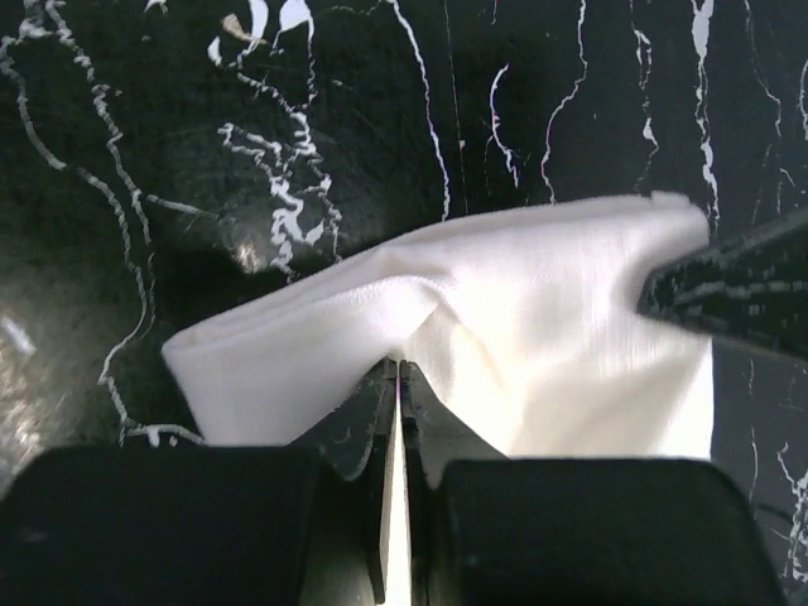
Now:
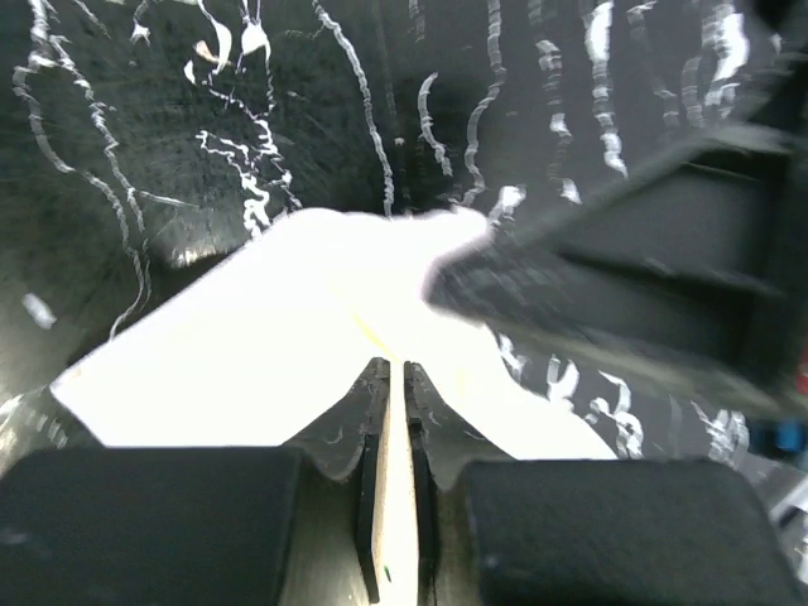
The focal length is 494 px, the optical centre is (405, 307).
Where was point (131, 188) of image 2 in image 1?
[137, 191]
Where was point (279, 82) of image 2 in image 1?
[322, 68]
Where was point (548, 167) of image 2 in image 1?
[635, 181]
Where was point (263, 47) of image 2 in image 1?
[305, 24]
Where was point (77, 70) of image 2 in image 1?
[78, 44]
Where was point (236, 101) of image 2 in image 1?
[270, 89]
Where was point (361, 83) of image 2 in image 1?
[420, 74]
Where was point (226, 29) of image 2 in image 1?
[262, 1]
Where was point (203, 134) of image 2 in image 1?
[228, 127]
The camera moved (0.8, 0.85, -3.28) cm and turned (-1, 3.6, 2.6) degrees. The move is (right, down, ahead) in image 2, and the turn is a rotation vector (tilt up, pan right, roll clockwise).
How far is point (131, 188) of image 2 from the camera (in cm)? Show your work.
Same point in image 1: (137, 191)
Lens distortion: small
Without the rotation = (137, 191) rotated by (1, -3.6, -2.6) degrees = (89, 191)
Parallax in x = 89 - 131 = -42 px
Pixels from centre = 89 - 405 = -316 px
Depth = (focal length * move right - pixels from centre * move ahead) / parallax = (494 * 0.8 - (-316) * (-3.28)) / (-42) = (395.2 - 1036.48) / (-42) = -641.28 / (-42) = 15.3 cm
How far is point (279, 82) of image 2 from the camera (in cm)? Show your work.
Same point in image 1: (322, 68)
Lens distortion: small
Without the rotation = (322, 68) rotated by (1, -3.6, -2.6) degrees = (278, 59)
Parallax in y = 59 - 82 = -23 px
Pixels from centre = 59 - 307 = -248 px
Depth = (focal length * move down - pixels from centre * move ahead) / parallax = (494 * 0.85 - (-248) * (-3.28)) / (-23) = (419.9 - 813.44) / (-23) = -393.54 / (-23) = 17.1 cm
